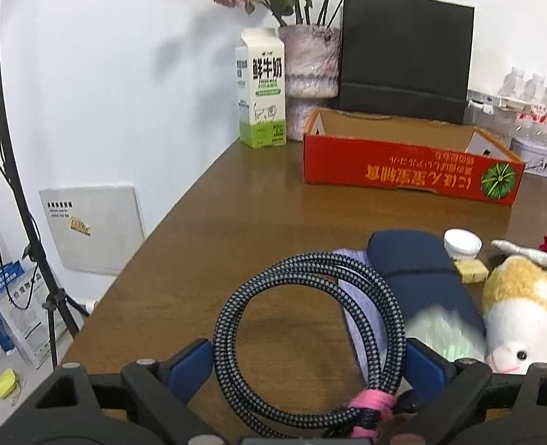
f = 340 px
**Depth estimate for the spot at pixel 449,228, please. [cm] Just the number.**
35.9

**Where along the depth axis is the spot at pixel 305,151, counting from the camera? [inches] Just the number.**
17.7

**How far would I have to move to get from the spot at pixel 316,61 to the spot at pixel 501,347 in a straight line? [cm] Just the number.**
56.9

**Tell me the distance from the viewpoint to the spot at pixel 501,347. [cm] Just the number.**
15.9

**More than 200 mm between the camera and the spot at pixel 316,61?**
yes

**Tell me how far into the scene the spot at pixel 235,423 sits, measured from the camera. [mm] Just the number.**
170

